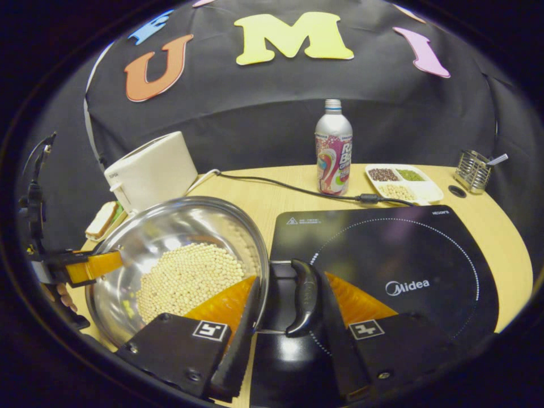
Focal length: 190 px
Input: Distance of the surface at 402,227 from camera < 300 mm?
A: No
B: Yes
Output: B
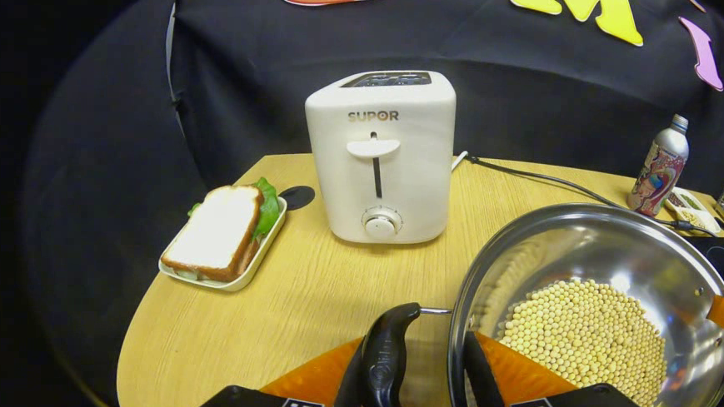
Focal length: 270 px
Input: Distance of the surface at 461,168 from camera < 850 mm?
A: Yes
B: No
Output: A
